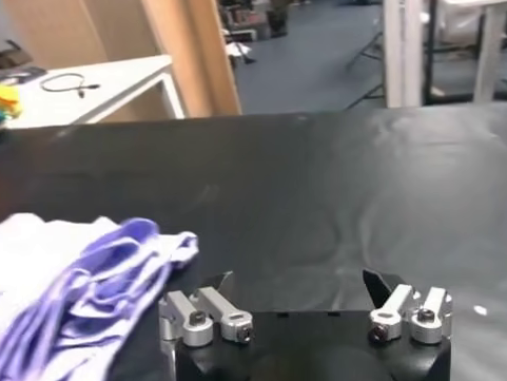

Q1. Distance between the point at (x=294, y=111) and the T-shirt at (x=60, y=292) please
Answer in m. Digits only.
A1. 2.523

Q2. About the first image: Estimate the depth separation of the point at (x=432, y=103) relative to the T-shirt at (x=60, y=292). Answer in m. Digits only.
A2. 1.840

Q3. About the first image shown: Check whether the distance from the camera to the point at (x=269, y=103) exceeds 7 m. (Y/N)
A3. N

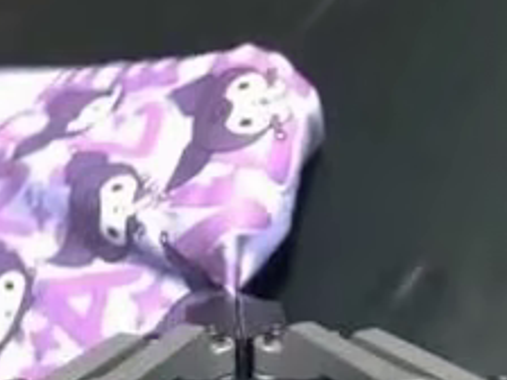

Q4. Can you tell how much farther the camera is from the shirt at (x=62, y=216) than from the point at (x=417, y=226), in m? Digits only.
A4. 0.039

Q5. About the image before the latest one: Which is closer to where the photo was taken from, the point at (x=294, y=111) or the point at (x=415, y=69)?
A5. point at (x=415, y=69)

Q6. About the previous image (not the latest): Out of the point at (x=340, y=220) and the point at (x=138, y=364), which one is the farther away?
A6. point at (x=340, y=220)

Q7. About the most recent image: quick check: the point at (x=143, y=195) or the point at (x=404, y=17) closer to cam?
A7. point at (x=143, y=195)

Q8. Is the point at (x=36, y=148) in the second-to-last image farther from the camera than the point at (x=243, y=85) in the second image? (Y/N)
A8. Y

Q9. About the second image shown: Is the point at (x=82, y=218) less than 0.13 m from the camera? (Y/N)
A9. N

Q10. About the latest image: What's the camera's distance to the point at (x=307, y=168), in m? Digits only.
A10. 0.272

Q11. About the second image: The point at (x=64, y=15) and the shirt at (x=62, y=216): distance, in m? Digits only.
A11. 0.206

